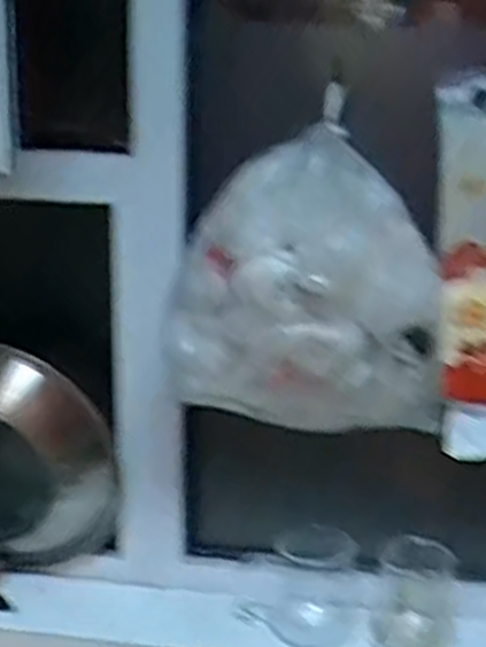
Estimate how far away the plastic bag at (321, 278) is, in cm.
85.4
